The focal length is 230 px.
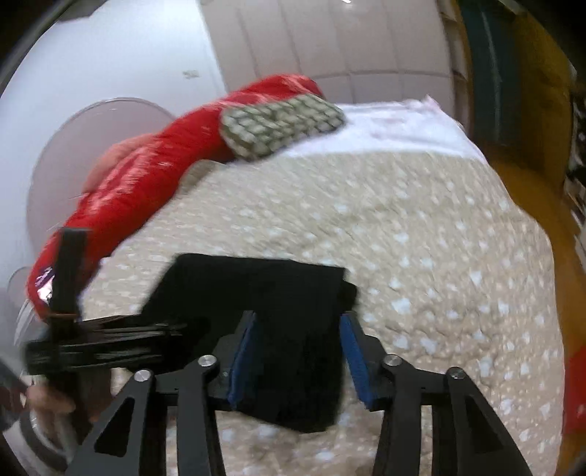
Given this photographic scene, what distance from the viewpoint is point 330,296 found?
0.168m

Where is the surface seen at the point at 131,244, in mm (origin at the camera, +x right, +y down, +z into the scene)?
(-386, -38, 436)

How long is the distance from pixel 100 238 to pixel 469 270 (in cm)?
70.5

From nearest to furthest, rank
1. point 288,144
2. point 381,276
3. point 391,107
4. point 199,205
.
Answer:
1. point 381,276
2. point 199,205
3. point 288,144
4. point 391,107

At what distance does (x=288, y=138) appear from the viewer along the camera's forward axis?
23.41 inches

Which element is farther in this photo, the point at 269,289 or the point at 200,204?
the point at 200,204

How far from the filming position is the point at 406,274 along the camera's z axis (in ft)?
0.699

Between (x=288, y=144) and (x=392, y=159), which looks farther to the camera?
(x=288, y=144)

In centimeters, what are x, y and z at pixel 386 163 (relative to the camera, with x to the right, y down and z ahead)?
(18.0, -18.8, 38.7)

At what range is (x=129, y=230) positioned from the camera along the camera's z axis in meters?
0.469

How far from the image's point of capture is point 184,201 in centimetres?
52.4

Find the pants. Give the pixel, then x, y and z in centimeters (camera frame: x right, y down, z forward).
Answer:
(256,285), at (-3.2, 2.2, 18.9)

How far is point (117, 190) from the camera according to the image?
46.9 cm

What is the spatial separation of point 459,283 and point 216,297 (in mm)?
236

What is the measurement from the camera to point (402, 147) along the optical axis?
454 millimetres

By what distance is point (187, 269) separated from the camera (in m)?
0.223

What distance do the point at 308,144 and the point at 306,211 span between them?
0.385 m

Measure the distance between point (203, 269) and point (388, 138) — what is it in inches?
23.20
